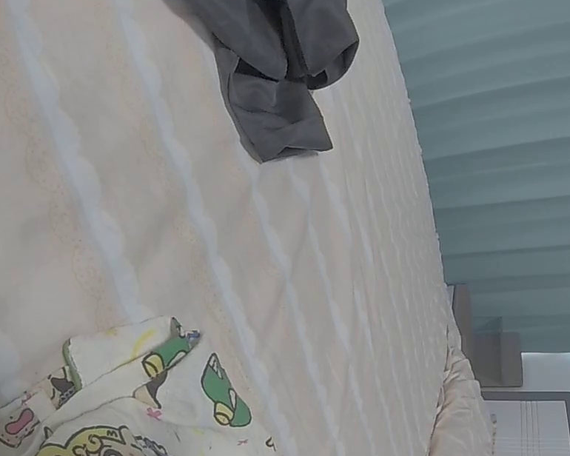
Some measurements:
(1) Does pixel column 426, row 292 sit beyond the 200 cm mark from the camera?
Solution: No.
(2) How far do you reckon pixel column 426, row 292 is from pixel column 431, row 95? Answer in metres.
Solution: About 0.807 m, straight-line.
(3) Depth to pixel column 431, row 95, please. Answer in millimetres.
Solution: It's roughly 1368 mm from the lens.
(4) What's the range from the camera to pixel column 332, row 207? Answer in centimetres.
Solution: 45.6 cm, roughly.
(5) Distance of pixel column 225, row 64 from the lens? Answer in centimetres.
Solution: I'd say 30.7 cm.
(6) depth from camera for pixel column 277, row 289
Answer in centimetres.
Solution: Depth: 32.8 cm.
